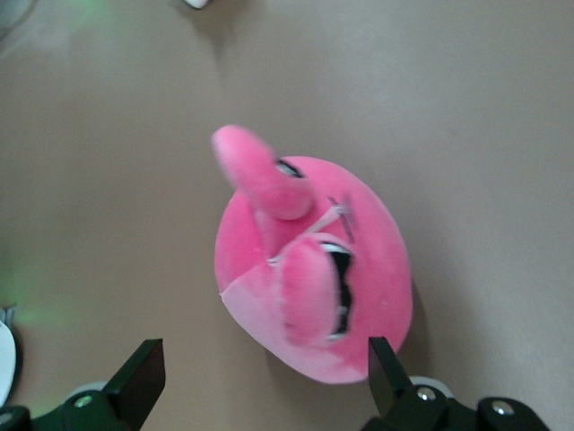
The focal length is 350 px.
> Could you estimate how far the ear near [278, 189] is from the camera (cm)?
It's roughly 18.4cm from the lens.
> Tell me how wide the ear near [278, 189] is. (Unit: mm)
I'd say 27mm.
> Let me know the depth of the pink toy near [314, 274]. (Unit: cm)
16.3cm, roughly.
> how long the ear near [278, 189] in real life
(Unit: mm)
68mm, roughly.
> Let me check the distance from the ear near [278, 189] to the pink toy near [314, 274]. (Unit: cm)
I'd say 5.0cm.
